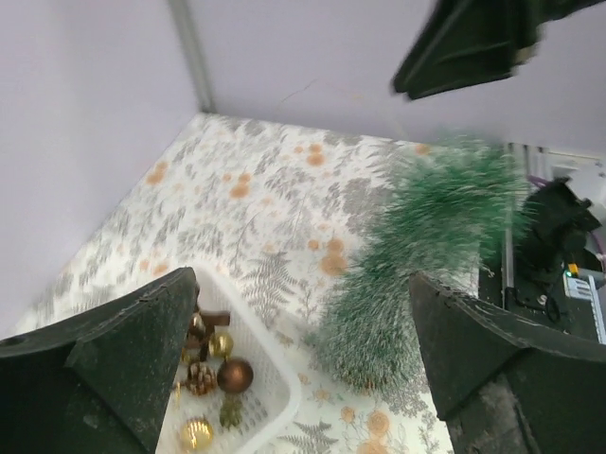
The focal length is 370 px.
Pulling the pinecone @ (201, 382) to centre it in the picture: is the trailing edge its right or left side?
left
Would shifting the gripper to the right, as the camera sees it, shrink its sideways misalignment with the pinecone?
no
